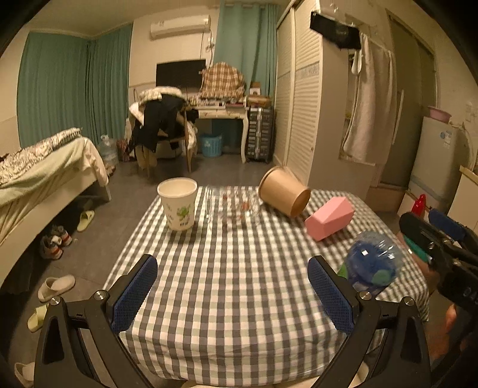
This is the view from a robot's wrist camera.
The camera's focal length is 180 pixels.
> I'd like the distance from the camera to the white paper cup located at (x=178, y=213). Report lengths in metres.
0.305 metres, roughly.
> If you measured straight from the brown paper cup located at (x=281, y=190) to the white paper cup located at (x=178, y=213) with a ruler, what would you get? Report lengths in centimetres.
Just about 19.9 centimetres.
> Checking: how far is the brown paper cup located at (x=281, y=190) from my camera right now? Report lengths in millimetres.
Its depth is about 353 millimetres.
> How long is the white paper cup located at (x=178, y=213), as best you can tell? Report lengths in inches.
Approximately 3.9 inches.
